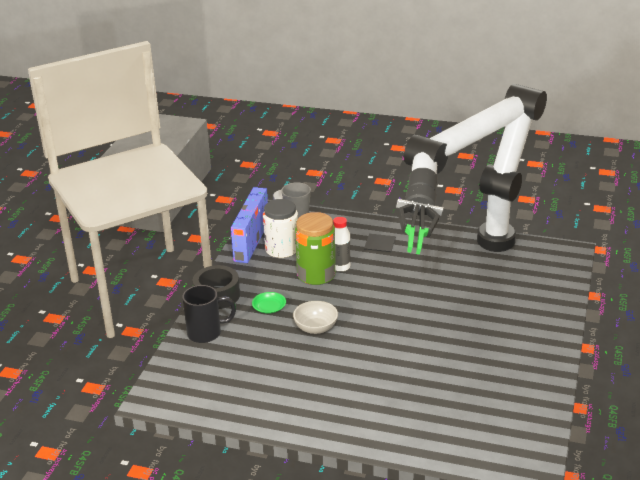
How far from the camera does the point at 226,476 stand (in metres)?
3.081

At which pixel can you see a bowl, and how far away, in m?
(269, 302), 2.356 m

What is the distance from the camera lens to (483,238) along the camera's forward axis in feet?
8.203

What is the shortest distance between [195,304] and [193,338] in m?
0.075

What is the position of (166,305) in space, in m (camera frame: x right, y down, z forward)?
(-0.548, 0.234, 3.778)

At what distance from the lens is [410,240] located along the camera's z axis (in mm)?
2165

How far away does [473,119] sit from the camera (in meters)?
2.365

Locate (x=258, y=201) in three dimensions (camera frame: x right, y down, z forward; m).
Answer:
(-0.147, -0.092, 2.537)

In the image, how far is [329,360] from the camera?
2191mm

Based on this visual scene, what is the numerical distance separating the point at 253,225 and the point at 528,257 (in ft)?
2.138

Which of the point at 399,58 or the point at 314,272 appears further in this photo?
the point at 399,58

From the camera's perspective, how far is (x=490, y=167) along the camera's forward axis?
2.442 m

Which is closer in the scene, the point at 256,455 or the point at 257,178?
the point at 256,455

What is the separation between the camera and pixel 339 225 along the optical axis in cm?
239.6

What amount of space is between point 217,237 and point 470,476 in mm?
2367

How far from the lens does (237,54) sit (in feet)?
16.458

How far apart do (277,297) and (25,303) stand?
1742 mm

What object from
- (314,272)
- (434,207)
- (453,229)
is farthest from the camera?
(453,229)
